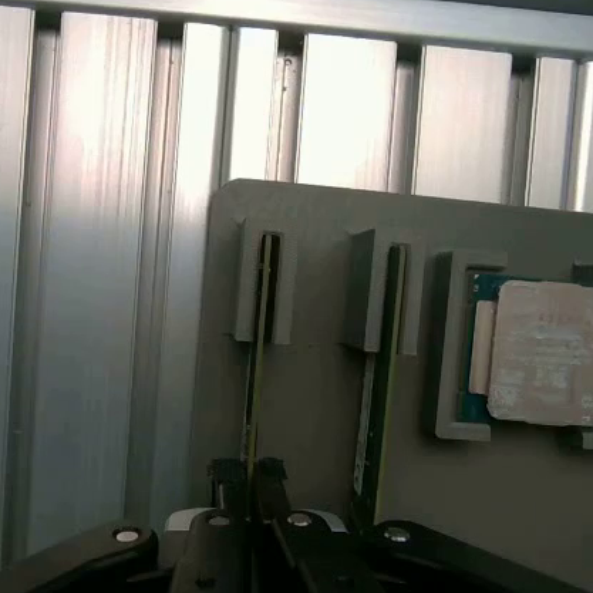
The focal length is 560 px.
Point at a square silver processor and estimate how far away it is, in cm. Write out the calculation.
Position in the image: (553, 333)
Edge pixels: (549, 425), (558, 283)
Apparent size = sqrt((558 - 549)^2 + (425 - 283)^2) = 142 px
Actual size: about 4.3 cm
Depth = focal length * actual size / apparent size = 560 * 4.3 / 142 = 17.0 cm
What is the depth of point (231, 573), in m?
0.09
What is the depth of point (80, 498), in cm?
18.3
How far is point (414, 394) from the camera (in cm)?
17.8
